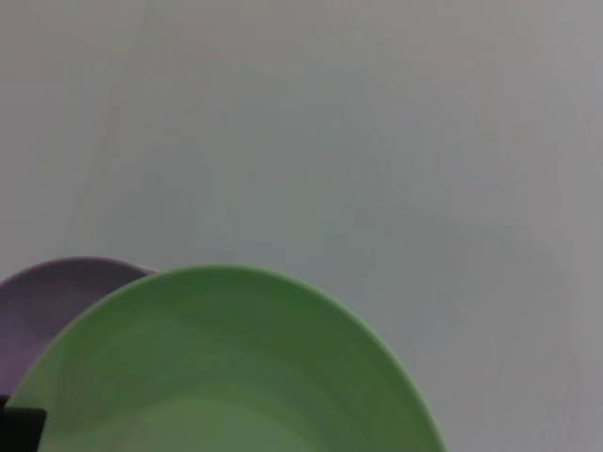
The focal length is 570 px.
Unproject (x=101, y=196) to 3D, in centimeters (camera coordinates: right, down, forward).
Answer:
(-19.7, -3.0, 54.8)

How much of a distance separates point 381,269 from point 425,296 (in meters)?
0.04

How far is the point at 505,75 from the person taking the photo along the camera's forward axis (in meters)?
0.52

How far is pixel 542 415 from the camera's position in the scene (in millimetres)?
483

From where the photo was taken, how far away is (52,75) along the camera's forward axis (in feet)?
1.88

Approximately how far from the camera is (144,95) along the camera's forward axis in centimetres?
56.3

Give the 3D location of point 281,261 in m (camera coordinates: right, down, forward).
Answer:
(-0.024, 0.031, 0.522)

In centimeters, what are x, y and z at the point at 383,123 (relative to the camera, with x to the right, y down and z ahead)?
(7.1, -9.6, 53.1)

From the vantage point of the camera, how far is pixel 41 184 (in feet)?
1.81

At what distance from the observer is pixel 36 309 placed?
394mm

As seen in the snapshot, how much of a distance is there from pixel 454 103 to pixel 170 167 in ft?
0.90

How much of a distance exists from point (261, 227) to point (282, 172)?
0.06 meters

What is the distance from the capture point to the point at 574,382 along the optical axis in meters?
0.49

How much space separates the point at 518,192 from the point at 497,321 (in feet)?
0.38

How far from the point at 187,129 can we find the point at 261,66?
0.307 ft

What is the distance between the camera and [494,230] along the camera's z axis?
0.51 metres

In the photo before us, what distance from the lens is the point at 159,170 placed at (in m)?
0.55

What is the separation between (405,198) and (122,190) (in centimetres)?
26.8
